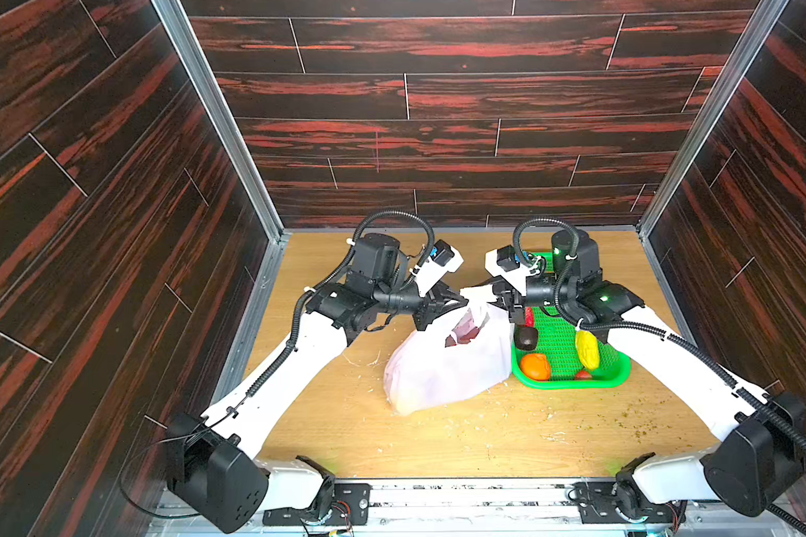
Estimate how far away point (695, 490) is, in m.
0.530
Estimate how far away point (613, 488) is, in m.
0.761
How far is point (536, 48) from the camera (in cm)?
81.5
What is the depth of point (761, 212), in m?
0.797
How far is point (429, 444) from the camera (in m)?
0.831
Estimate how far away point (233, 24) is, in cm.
79.4
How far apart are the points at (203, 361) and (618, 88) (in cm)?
116.6
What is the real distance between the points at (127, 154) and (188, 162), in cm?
16.4
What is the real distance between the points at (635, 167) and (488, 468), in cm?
87.0
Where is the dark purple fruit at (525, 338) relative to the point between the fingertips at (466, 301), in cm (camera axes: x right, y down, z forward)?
15.7, 11.0, 22.4
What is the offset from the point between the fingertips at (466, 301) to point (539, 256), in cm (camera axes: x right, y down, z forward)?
10.8, -8.0, -9.9
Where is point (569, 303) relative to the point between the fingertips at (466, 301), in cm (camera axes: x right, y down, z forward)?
15.2, -0.7, -10.7
